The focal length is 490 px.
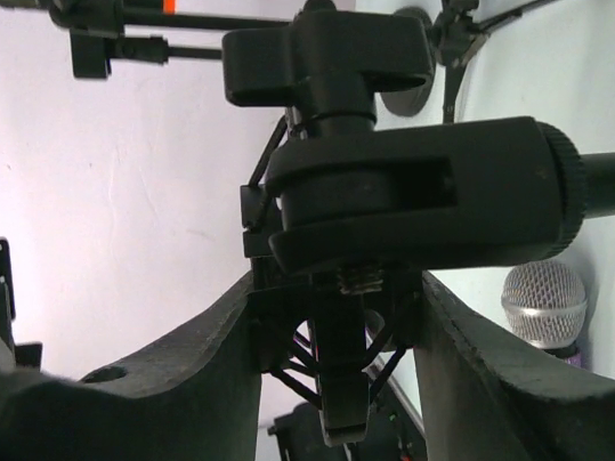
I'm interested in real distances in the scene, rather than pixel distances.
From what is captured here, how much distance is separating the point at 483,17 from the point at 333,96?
329 mm

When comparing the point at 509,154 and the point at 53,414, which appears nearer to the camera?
the point at 53,414

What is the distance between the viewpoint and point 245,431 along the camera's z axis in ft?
0.344

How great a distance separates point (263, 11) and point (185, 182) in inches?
10.29

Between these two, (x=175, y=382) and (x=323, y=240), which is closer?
(x=175, y=382)

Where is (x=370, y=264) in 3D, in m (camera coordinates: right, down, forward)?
(0.013, 0.007, 0.103)

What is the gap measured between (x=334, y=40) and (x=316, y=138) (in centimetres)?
2.6

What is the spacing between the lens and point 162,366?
0.251ft

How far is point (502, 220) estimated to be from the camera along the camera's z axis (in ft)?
0.316

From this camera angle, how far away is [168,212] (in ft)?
2.404

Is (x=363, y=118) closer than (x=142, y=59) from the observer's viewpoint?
Yes

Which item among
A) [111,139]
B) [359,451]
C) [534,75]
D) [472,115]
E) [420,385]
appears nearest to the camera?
[420,385]

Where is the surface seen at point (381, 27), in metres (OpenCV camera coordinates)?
(0.018, -0.049, 0.116)

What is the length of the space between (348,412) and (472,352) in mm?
66

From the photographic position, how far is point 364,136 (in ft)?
0.337

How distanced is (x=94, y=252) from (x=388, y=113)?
46.1cm

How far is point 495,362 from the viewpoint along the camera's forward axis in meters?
0.075

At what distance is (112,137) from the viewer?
67.6 centimetres

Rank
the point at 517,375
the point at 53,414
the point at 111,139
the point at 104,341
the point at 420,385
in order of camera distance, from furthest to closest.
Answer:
1. the point at 104,341
2. the point at 111,139
3. the point at 420,385
4. the point at 517,375
5. the point at 53,414

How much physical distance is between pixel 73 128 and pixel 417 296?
2.113 feet

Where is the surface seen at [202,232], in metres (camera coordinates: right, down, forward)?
(-0.157, 0.002, 0.757)

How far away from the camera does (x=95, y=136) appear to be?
0.670 metres

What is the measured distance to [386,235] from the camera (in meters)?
0.097
